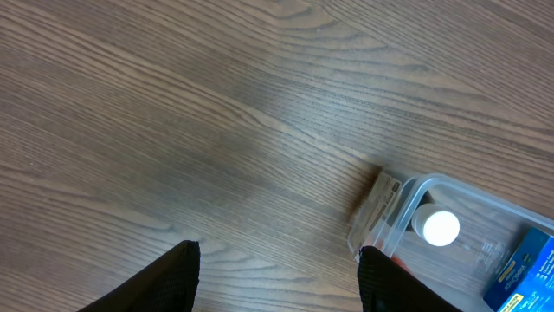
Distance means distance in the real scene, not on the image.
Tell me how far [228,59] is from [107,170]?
0.180m

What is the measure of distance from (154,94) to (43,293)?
0.271 meters

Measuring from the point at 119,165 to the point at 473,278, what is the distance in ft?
1.503

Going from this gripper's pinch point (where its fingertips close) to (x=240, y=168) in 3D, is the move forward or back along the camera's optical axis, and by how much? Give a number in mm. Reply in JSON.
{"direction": "forward", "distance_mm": 223}

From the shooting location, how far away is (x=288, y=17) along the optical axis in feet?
0.969

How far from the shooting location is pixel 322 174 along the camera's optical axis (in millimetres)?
326

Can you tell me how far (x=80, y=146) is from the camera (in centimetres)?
30.3

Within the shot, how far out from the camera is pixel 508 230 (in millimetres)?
353

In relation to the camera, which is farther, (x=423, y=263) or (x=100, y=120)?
(x=423, y=263)

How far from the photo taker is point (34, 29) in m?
0.282

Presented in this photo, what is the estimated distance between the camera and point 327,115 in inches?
12.41

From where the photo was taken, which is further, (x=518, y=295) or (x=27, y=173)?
(x=518, y=295)

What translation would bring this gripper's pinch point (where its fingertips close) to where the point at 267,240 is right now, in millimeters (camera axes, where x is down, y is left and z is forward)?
(66, 11, 240)

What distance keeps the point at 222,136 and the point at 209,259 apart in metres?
0.148

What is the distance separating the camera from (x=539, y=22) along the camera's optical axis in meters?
0.313

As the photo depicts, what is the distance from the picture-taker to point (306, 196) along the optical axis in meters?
0.329

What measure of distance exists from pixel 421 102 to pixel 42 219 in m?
0.449

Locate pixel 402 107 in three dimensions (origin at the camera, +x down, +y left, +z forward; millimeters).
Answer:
(-57, -141, 319)

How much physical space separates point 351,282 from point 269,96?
0.815 ft

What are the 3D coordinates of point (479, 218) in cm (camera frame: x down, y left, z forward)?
(7.7, -25.3, 34.8)

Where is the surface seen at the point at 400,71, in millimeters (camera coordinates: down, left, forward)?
(-95, -136, 312)

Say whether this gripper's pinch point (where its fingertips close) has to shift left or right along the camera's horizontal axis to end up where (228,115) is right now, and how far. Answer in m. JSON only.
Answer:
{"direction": "left", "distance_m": 0.053}

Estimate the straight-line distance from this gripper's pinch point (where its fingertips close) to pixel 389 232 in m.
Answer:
0.182

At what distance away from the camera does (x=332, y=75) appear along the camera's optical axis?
1.012 ft

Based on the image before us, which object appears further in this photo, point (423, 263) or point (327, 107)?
point (423, 263)
